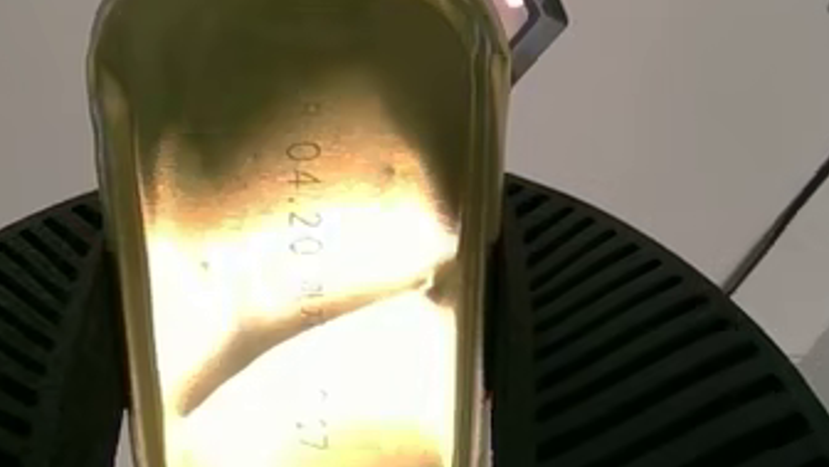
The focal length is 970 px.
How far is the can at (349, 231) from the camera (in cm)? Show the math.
Physical span ≈ 4.6 cm
Endpoints: (108, 238), (496, 228)
Span in the image = sqrt((496 - 108)^2 + (238 - 228)^2) = 388 px
Depth = focal length * physical span / span in the image = 970 * 4.6 / 388 = 11.5 cm
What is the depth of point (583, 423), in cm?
8.9
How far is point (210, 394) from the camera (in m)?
0.12
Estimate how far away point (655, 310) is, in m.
0.10
